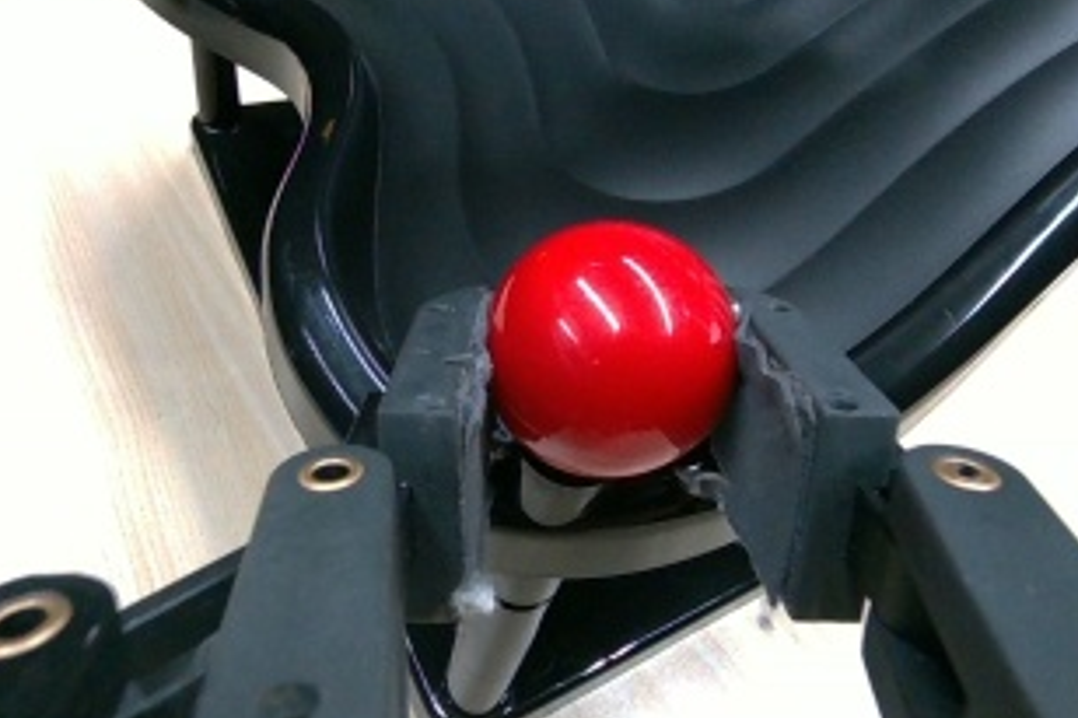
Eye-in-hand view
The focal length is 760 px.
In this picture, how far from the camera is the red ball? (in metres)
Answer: 0.086
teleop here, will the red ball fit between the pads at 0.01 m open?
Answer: no
